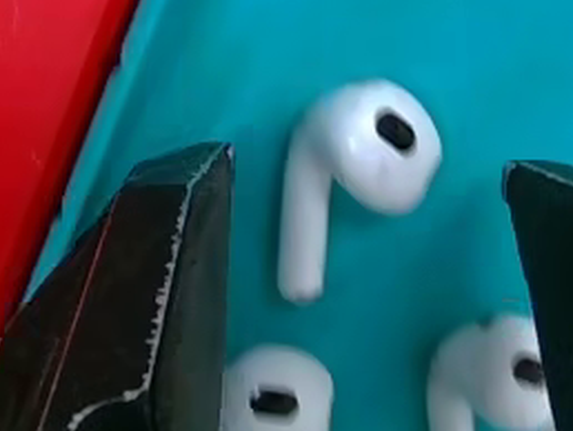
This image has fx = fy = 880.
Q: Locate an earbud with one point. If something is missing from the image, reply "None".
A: (345, 163)
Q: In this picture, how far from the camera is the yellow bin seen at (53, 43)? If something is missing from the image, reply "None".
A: None
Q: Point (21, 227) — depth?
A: 11.1cm.
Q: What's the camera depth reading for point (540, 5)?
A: 10.9cm.
